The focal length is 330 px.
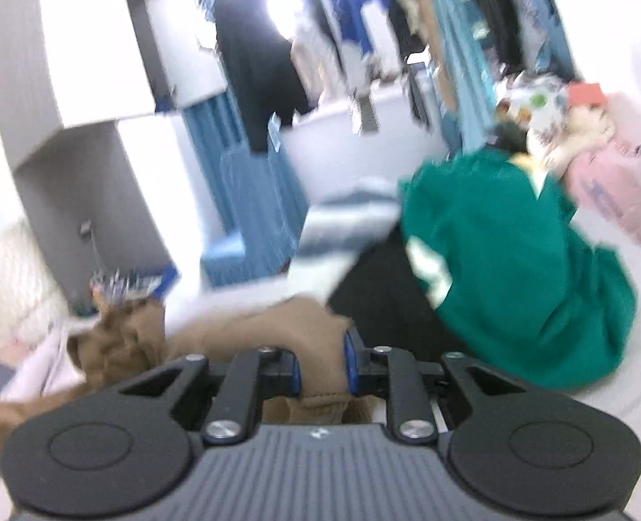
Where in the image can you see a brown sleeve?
(272,331)

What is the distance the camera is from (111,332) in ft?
2.199

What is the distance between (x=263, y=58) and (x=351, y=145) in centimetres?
124.1

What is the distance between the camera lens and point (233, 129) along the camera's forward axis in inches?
86.64

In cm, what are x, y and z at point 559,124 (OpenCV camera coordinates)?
(115.6, -67.1, 120.4)

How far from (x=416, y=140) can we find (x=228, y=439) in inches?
99.42

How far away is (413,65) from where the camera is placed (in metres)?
1.374

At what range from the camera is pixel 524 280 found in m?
0.360

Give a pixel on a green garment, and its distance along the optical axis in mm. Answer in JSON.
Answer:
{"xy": [515, 265], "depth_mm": 370}

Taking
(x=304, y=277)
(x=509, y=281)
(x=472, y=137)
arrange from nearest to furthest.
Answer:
(x=509, y=281) → (x=304, y=277) → (x=472, y=137)

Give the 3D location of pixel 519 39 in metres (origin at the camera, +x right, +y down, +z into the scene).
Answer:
(0.956, -1.082, 1.122)

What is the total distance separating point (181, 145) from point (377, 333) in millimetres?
2082

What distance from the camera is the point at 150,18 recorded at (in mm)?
1788

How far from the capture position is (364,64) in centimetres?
146.2

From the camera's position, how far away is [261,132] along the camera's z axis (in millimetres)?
1370

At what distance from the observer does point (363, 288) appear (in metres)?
0.471

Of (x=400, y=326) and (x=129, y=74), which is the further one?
(x=129, y=74)

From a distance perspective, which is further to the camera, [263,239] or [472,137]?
[263,239]

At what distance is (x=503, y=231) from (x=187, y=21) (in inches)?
100.56
